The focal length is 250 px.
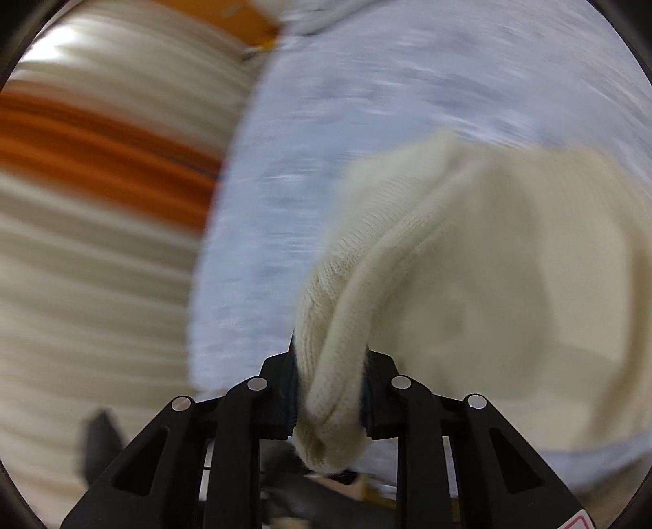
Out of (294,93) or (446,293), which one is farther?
(294,93)

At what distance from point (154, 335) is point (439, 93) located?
1418mm

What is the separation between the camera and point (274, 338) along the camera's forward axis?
35.8 cm

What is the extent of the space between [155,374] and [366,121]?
1403mm

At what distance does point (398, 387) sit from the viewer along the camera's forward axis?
7.7 centimetres

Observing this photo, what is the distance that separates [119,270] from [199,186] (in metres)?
0.620

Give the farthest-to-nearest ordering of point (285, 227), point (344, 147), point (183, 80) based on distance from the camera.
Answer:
point (183, 80) → point (285, 227) → point (344, 147)

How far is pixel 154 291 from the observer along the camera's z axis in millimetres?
1060

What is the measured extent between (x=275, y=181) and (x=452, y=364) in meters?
0.428

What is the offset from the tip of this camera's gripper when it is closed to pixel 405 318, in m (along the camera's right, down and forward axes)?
(0.071, 0.004, 0.094)

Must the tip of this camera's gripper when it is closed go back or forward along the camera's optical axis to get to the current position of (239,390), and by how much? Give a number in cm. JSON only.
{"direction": "back", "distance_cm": 5.5}

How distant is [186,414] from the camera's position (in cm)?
6.2

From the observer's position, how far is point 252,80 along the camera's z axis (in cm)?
143.6

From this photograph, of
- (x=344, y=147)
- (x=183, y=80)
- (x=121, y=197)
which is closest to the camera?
(x=344, y=147)

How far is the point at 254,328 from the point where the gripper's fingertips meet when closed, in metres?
0.296

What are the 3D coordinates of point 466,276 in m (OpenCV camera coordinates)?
(0.121, 0.002, 0.196)

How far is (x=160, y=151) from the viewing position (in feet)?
3.360

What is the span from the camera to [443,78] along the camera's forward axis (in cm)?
25.7

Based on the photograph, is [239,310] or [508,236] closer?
[508,236]

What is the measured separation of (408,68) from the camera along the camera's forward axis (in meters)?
0.305

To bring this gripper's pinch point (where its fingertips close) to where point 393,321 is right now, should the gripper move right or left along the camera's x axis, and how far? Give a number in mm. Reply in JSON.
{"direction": "right", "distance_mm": 60}

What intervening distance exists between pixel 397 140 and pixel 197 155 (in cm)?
132.3

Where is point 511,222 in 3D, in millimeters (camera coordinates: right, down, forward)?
(163, -46, 178)

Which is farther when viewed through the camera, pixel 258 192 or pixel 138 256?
pixel 138 256

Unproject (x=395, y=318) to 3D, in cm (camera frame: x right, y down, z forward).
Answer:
(6.3, 4.1, 22.8)

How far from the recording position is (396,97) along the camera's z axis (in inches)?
12.14

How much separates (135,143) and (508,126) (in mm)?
1497
